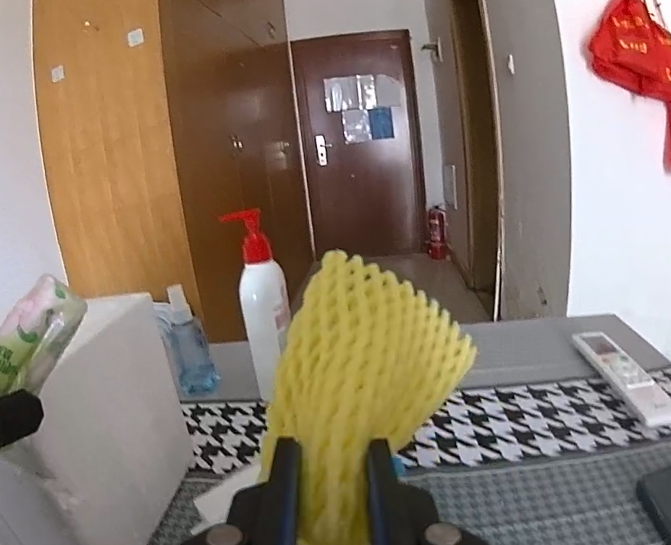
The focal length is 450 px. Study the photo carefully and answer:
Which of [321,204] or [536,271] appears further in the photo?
[321,204]

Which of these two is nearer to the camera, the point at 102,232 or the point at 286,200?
the point at 102,232

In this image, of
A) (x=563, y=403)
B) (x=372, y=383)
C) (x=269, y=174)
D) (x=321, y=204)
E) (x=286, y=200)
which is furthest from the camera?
(x=321, y=204)

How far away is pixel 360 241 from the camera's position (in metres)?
3.98

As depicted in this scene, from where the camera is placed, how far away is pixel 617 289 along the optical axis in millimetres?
1274

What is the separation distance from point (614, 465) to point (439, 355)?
0.887 feet

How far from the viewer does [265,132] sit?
103.51 inches

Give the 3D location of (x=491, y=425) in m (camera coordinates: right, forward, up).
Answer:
(0.142, 0.368, -0.136)

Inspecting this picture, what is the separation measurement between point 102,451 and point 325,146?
374.5cm

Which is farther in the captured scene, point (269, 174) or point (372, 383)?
point (269, 174)

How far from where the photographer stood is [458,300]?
274.5 centimetres

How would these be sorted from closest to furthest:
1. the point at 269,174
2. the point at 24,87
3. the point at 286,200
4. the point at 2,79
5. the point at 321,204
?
1. the point at 2,79
2. the point at 24,87
3. the point at 269,174
4. the point at 286,200
5. the point at 321,204

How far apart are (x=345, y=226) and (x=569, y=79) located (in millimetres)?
2909

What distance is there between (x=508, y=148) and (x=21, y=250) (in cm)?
199.6

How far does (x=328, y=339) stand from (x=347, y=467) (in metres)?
0.04

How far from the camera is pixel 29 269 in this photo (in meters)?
1.34

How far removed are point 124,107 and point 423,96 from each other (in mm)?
2823

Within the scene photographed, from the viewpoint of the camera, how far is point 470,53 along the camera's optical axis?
2414 millimetres

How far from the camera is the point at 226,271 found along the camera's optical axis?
184.6 cm

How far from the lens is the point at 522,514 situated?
0.26m

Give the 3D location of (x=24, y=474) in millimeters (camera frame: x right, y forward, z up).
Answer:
(-176, 184, -106)

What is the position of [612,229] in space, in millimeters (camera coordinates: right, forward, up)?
(885, 1225, 169)

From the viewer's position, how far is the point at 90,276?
1551mm
